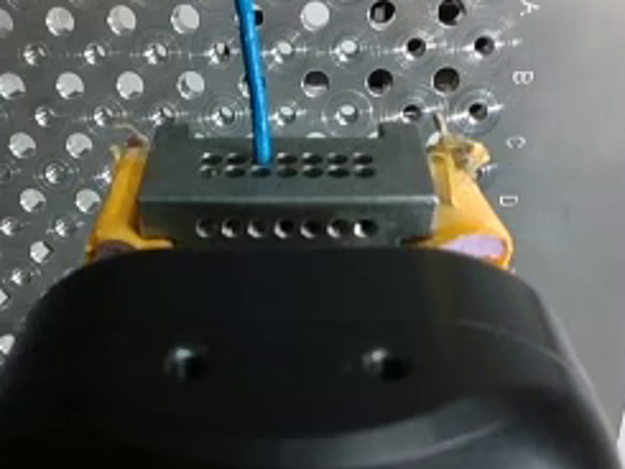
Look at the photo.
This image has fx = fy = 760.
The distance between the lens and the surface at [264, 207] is 0.12 metres.
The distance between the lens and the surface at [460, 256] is 0.09 metres.
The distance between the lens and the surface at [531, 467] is 0.07 metres.
